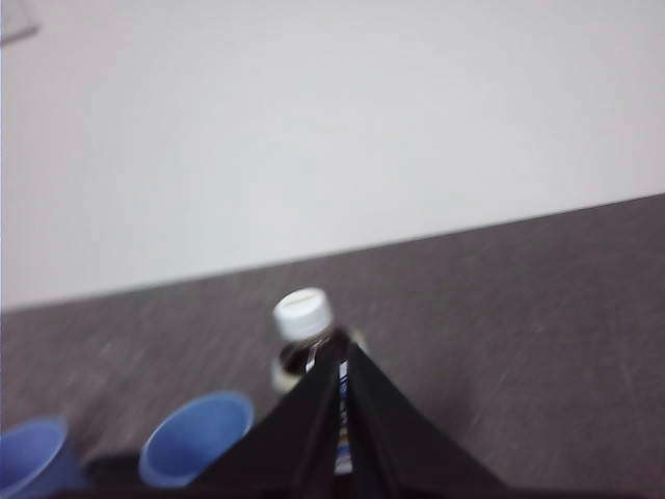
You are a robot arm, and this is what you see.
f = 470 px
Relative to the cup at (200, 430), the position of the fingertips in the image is higher.
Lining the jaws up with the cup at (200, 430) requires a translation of 11.5 cm to the left and 20.6 cm down.
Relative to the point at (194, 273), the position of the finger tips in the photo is lower.
